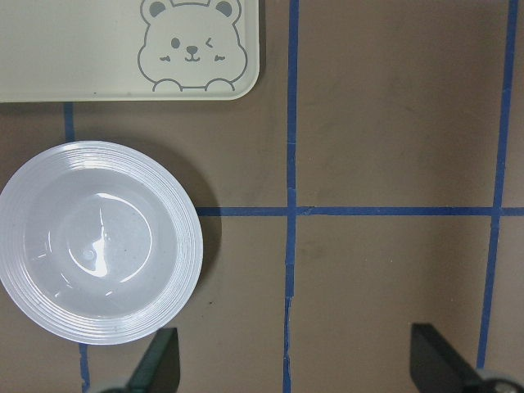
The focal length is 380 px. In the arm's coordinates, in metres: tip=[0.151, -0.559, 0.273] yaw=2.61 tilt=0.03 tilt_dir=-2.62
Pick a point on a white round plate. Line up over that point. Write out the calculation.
White round plate: pixel (101, 233)
Spot straight below the gripper: (270, 227)
Offset right in the image ≈ -0.191 m
Offset up in the image ≈ -0.001 m
Image right, in the arm's axes = (cos(yaw), sin(yaw)) = (cos(2.61), sin(2.61)) = (-0.862, 0.507)
Image up, in the arm's axes = (-sin(yaw), cos(yaw)) = (-0.507, -0.862)
Move = offset right * image right + offset up * image up = -0.191 * (-0.862, 0.507) + (-0.001) * (-0.507, -0.862) = (0.165, -0.096) m
Goal = tip + move = (0.151, -0.559) + (0.165, -0.096) = (0.316, -0.655) m
Distance to move = sqrt(0.165^2 + (-0.096)^2) = 0.191 m
Lined up before moving (within 0.02 m)? 0.191 >= 0.02, so no
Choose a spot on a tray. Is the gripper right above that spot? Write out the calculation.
Tray: pixel (68, 49)
Spot straight below the gripper: (270, 227)
Offset right in the image ≈ -0.209 m
Offset up in the image ≈ 0.198 m
Image right, in the arm's axes = (cos(yaw), sin(yaw)) = (cos(2.61), sin(2.61)) = (-0.862, 0.507)
Image up, in the arm's axes = (-sin(yaw), cos(yaw)) = (-0.507, -0.862)
Move = offset right * image right + offset up * image up = -0.209 * (-0.862, 0.507) + 0.198 * (-0.507, -0.862) = (0.080, -0.277) m
Goal = tip + move = (0.151, -0.559) + (0.080, -0.277) = (0.231, -0.836) m
Distance to move = sqrt(0.080^2 + (-0.277)^2) = 0.288 m
Lined up (within 0.02 m)? 0.288 >= 0.02, so no
